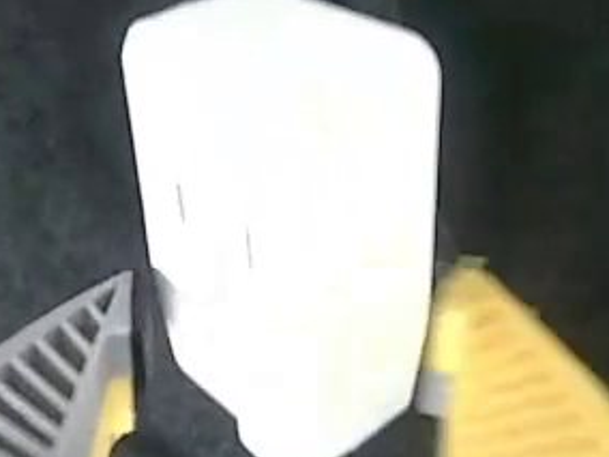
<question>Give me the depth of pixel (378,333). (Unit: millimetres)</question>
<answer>111</answer>
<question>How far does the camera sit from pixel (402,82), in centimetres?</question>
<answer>9.7</answer>
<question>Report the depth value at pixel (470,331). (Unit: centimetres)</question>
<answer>11.6</answer>
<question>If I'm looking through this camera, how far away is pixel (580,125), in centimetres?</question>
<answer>12.7</answer>
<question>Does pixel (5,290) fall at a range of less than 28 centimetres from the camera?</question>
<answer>Yes</answer>
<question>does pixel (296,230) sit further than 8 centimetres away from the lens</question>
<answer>Yes</answer>
